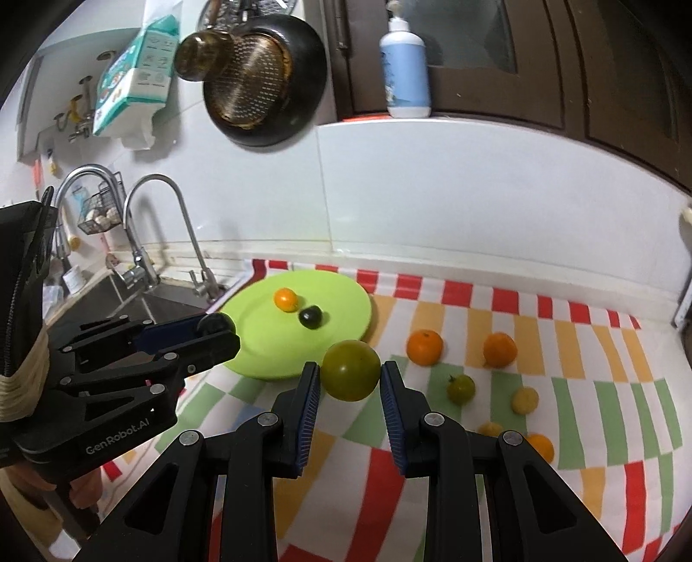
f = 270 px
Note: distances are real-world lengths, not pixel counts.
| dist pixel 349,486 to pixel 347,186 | 36.5cm. |
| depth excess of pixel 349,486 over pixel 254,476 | 12.4cm. |
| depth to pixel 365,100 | 33.1cm. |
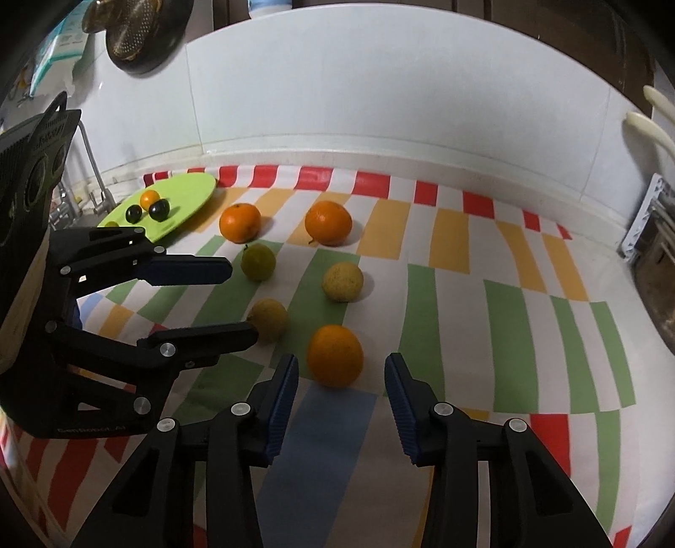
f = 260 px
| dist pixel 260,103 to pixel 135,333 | 31.2cm. |
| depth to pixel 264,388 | 9.1cm. |
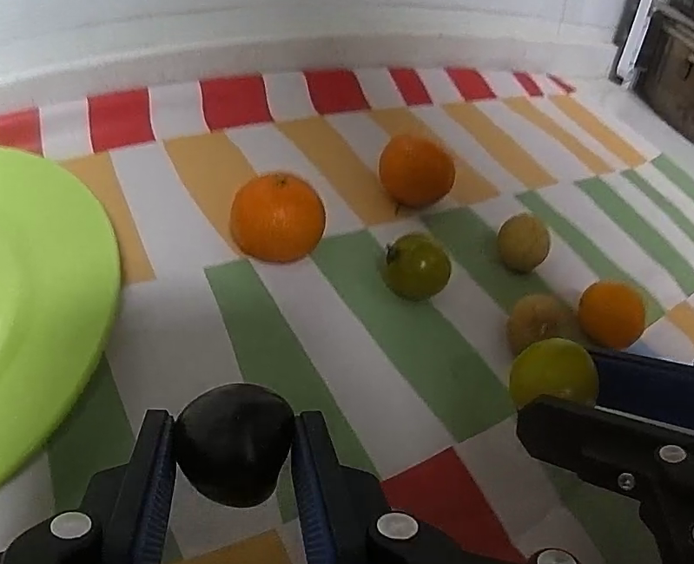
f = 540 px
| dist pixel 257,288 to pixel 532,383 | 11.9cm. |
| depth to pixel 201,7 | 29.3cm. |
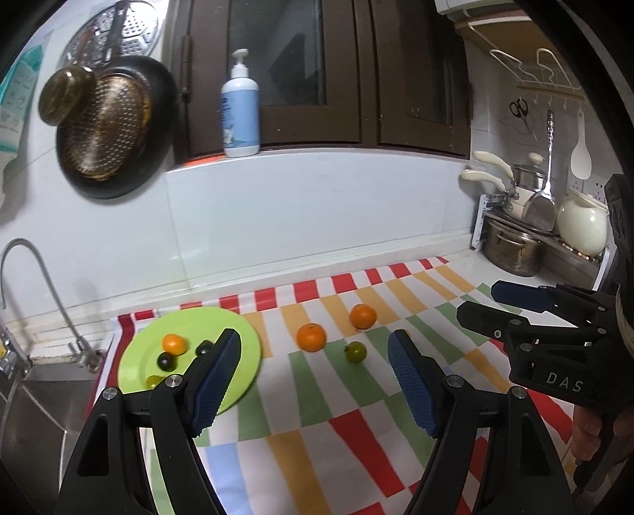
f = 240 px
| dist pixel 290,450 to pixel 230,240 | 31.7cm. |
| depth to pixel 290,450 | 19.4cm. |
